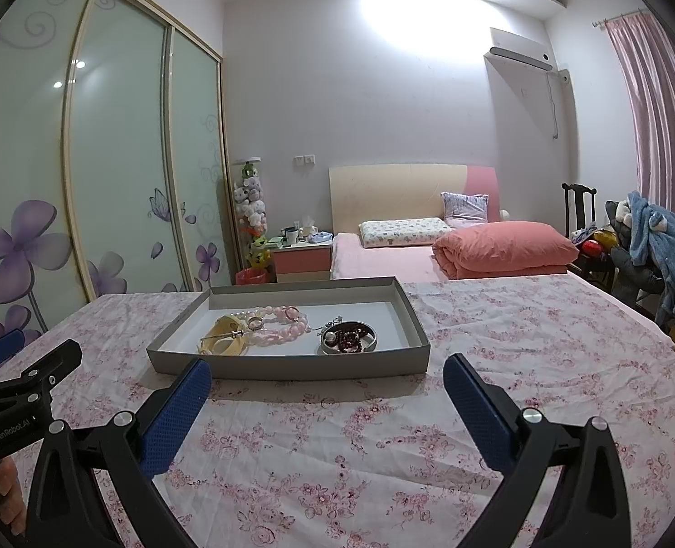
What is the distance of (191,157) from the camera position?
161.2cm

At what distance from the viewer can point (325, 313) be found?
1.364 feet

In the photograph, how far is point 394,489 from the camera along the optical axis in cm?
14.9

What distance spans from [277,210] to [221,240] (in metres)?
0.535

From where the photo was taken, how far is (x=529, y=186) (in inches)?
84.00

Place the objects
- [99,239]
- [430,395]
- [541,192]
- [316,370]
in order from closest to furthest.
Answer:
[430,395]
[316,370]
[99,239]
[541,192]

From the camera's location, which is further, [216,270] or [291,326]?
[216,270]

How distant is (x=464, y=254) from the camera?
3.653 ft

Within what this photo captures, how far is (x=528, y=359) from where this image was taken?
0.258 metres

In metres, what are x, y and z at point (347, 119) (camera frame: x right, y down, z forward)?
(0.092, -1.269, 2.059)

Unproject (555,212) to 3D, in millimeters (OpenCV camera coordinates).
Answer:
(2242, -633, 2180)

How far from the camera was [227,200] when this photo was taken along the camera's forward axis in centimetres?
223.4

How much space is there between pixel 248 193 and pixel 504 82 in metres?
2.599

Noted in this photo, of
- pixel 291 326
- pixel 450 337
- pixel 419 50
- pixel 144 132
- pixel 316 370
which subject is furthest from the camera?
pixel 419 50

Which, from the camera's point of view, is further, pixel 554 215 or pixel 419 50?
pixel 554 215

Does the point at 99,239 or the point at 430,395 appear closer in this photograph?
the point at 430,395

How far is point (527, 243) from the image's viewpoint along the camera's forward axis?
107.4 centimetres

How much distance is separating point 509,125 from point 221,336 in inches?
111.05

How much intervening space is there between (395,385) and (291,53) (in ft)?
8.632

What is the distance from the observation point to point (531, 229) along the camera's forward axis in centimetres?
115.3

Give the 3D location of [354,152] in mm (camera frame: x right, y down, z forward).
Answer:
(141, -992, 2147)

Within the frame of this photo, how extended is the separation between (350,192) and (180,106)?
1459 mm

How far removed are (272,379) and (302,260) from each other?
1818 millimetres
